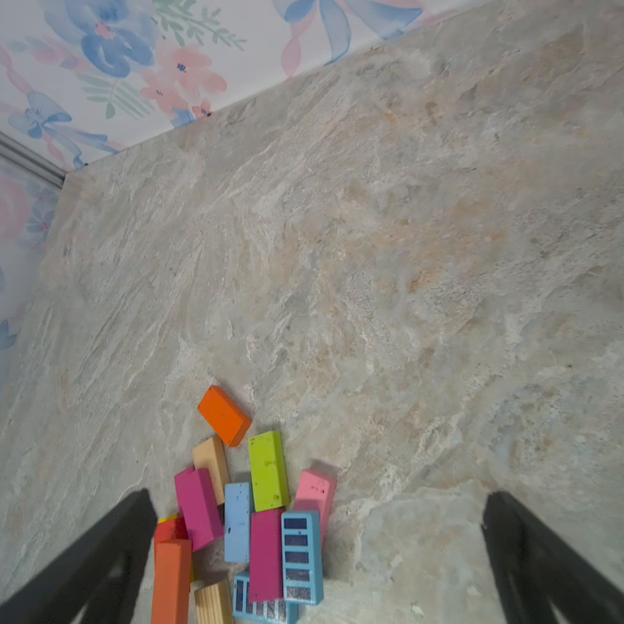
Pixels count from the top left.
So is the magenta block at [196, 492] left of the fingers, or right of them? left
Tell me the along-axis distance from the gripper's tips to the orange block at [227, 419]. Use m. 0.216 metres
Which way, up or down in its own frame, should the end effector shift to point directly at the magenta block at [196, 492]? down
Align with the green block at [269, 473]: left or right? left
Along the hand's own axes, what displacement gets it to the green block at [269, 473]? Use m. 0.054 metres left, 0.183 metres down and 0.166 metres forward
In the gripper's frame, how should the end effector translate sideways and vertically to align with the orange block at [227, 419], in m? 0.104 metres left and 0.167 metres down
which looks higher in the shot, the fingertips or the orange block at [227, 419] the orange block at [227, 419]
